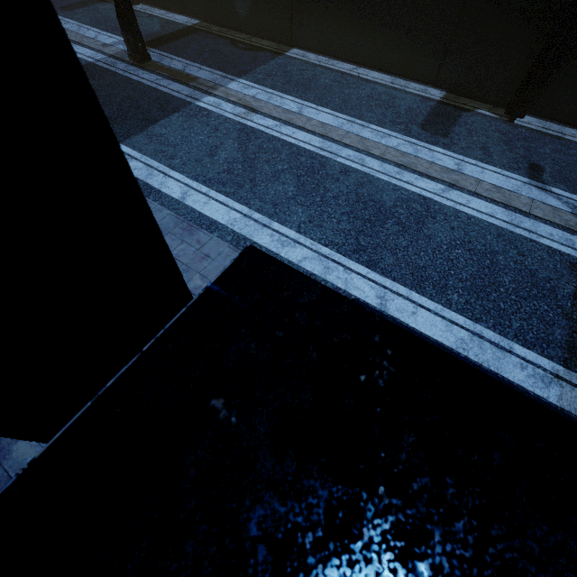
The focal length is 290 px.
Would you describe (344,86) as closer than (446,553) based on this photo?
No

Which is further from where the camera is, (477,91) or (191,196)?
(477,91)

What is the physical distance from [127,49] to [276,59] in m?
5.36

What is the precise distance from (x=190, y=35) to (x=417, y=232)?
1319cm

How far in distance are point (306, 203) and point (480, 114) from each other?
7233 mm

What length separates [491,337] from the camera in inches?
195

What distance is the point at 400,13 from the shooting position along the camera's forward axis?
30.7 feet

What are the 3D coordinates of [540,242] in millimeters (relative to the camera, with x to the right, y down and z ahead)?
(5421, -980, 6207)

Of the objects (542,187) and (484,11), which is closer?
(542,187)

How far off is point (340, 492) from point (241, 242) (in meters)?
5.70

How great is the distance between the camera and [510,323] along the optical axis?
5.12 metres

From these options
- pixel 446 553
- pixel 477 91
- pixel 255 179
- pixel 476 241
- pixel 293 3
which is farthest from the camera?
pixel 293 3

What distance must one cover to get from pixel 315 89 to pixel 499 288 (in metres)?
8.60

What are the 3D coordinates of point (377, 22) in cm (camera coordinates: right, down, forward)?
(303, -908, 984)

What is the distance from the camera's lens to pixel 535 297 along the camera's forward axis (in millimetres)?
5438

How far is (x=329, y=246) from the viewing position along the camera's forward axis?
19.6 feet

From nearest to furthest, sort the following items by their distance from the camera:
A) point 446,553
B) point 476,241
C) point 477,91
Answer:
point 446,553 → point 476,241 → point 477,91

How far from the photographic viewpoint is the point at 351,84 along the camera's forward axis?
10.1 m

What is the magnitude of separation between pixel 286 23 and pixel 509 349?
45.3 feet

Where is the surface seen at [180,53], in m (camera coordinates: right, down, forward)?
(-4.17, -9.09, 11.17)

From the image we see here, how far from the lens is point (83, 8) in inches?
542

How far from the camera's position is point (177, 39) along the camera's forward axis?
1197 cm

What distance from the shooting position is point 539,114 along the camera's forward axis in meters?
9.29
